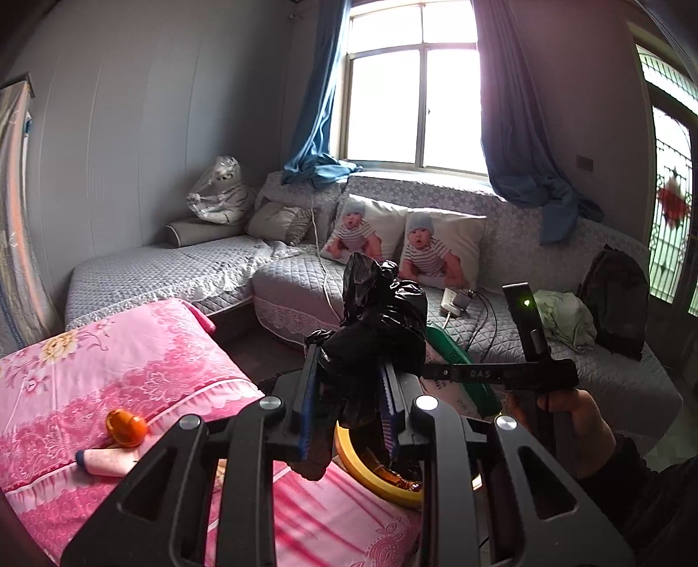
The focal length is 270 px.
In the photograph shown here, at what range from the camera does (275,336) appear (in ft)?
4.620

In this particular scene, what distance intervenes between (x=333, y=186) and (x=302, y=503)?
1.758 meters

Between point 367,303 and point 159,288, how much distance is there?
3.649 feet

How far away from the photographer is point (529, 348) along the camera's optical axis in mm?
198

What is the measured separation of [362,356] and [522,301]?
19.1cm

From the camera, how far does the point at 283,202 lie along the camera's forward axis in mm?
1812

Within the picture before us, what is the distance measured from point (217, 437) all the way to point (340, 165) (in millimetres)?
1944

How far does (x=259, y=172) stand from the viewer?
214.9cm

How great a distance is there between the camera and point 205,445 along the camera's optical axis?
59mm

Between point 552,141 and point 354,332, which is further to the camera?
point 552,141

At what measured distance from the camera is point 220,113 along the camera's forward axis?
1.658 meters

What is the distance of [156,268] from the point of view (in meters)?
1.144

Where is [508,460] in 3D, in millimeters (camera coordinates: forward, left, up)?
(48, -40, -45)

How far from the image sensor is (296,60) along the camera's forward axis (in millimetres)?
1859

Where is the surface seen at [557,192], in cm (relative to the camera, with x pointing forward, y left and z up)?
(98.8, -104.4, 45.7)

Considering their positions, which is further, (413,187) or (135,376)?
(413,187)

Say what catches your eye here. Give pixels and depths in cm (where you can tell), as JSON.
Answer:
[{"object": "pink flowered tablecloth", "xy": [109, 362]}, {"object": "grey quilted corner sofa", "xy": [480, 314], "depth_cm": 91.2}, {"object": "small pink tube", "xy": [105, 462]}, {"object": "orange ball", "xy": [127, 428]}, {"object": "crumpled black plastic bag", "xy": [380, 323], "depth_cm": 11.5}]

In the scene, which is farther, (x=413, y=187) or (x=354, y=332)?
(x=413, y=187)
